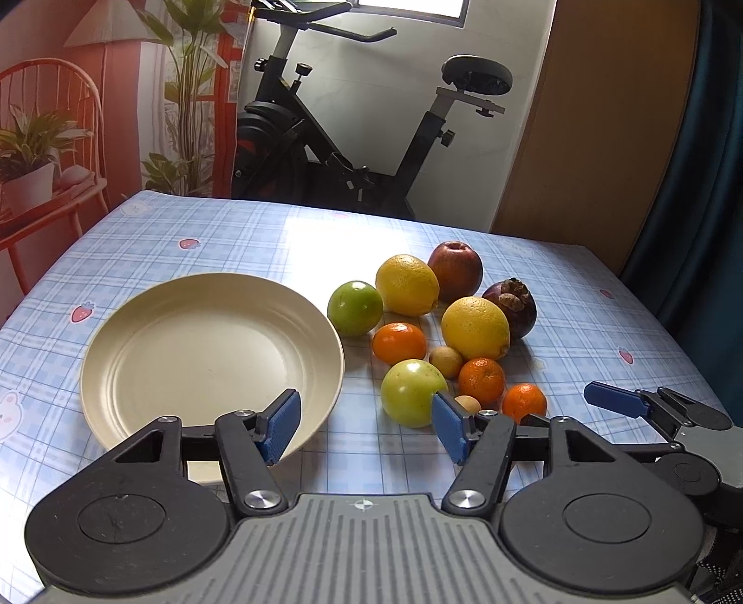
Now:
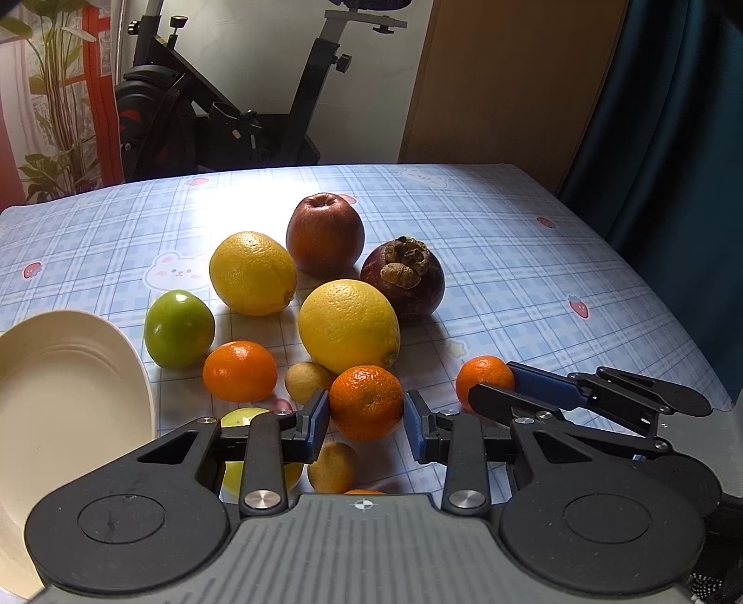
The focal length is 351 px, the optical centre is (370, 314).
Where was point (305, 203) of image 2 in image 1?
[444, 246]
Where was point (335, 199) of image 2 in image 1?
[465, 246]
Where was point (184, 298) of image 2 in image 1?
[363, 287]
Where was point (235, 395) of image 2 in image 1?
[396, 357]
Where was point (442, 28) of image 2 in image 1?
[538, 122]
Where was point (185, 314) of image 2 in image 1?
[365, 298]
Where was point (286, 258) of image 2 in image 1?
[435, 278]
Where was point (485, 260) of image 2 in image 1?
[560, 313]
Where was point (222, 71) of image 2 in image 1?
[331, 124]
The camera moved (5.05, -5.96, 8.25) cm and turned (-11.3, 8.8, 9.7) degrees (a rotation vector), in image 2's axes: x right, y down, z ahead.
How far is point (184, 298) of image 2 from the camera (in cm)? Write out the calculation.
Match in image 1: (363, 287)
Lens distortion: too large to triangulate
Depth by eye ≈ 17.1 cm
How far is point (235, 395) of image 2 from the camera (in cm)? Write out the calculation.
Match in image 1: (396, 357)
Lens distortion: too large to triangulate
Depth by eye ≈ 16.6 cm
